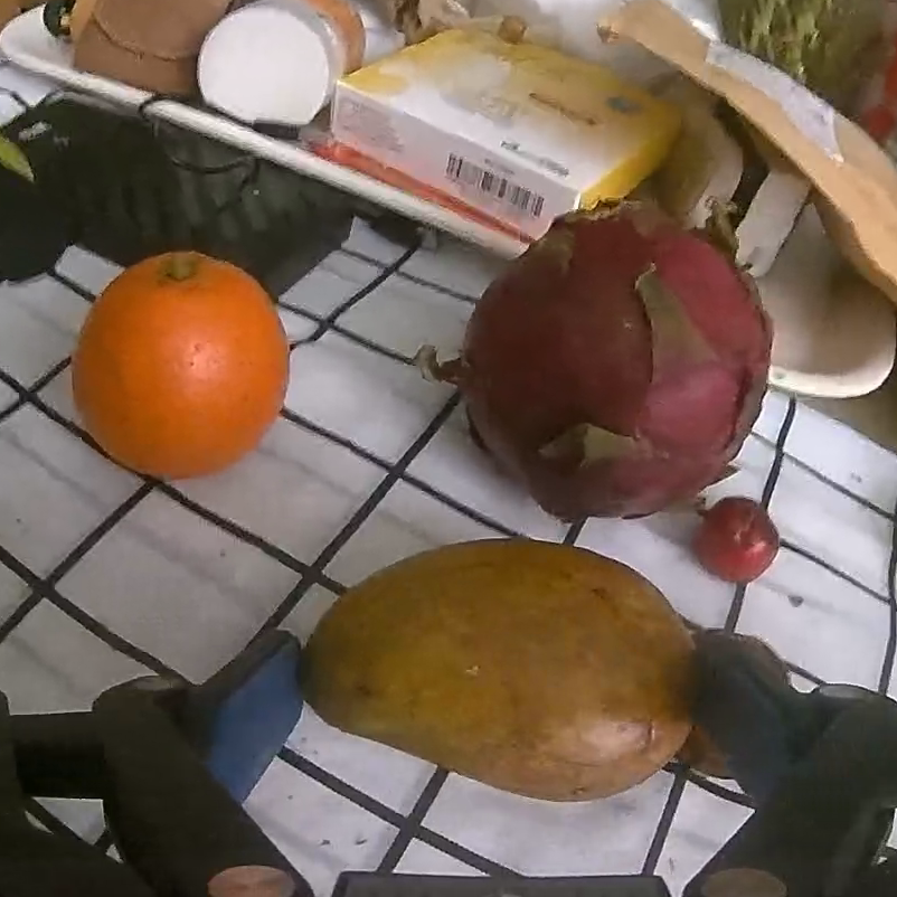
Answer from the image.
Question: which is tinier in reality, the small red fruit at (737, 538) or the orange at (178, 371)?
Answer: the small red fruit

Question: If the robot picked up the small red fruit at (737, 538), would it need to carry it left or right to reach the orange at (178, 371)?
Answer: left

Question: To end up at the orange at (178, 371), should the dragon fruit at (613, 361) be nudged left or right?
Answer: left

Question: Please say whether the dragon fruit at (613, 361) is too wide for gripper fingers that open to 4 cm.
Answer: yes

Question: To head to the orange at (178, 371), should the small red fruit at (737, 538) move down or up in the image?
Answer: up

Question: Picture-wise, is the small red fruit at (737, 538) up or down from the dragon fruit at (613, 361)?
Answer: down

